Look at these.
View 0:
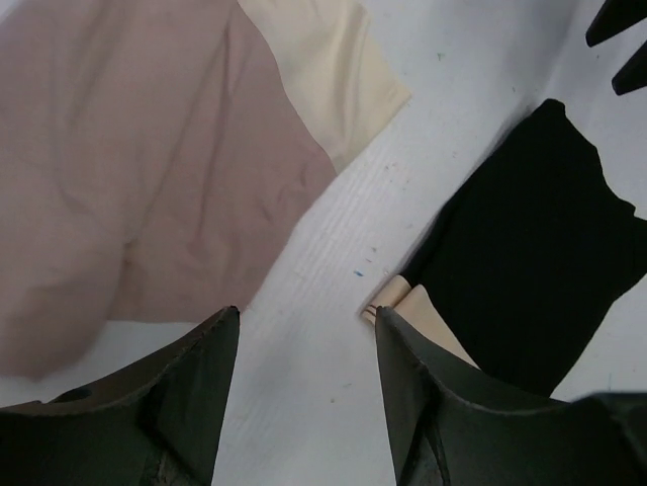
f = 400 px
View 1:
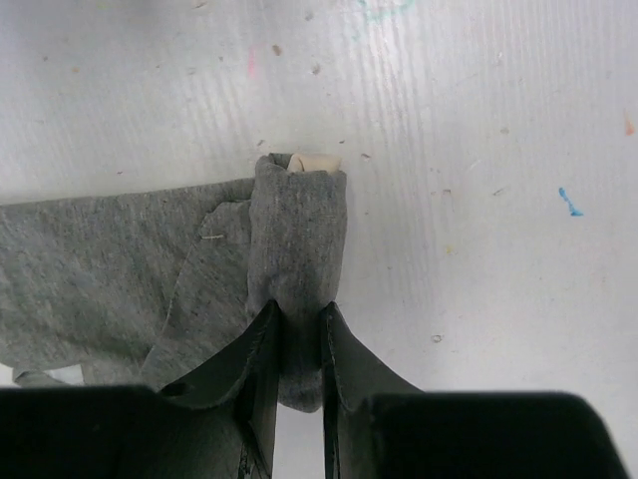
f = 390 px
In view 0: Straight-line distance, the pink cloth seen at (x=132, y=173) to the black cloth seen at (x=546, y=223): 0.285 meters.
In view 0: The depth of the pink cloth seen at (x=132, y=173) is 0.175 meters.
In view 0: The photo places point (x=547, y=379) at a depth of 0.300 meters.
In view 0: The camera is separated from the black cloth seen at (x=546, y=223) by 0.302 meters.
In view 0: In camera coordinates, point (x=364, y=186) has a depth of 0.241 meters.
